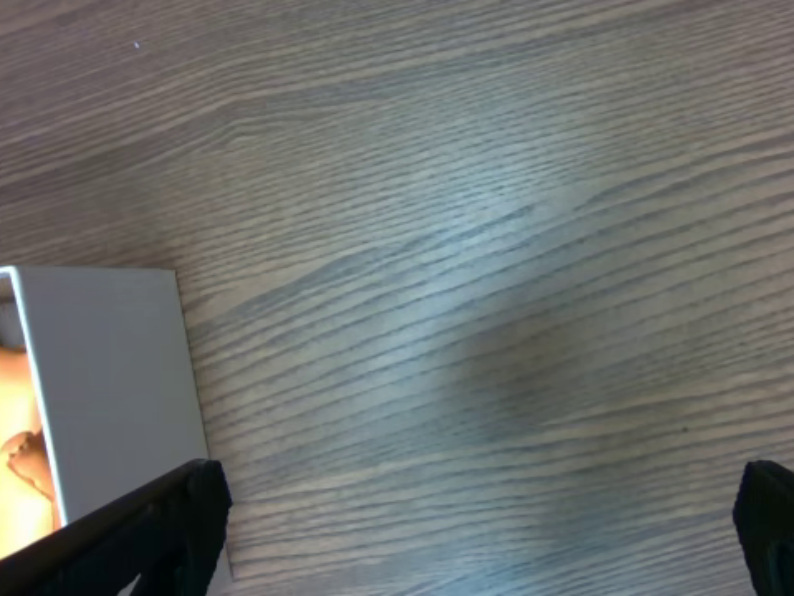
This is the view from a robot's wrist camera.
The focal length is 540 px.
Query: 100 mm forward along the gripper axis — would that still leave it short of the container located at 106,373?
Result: yes
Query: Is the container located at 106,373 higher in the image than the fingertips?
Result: Yes.
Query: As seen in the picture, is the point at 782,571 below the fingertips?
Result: Yes.
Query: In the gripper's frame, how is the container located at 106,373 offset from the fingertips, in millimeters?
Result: You'd move 168 mm to the left, 62 mm down and 133 mm forward.
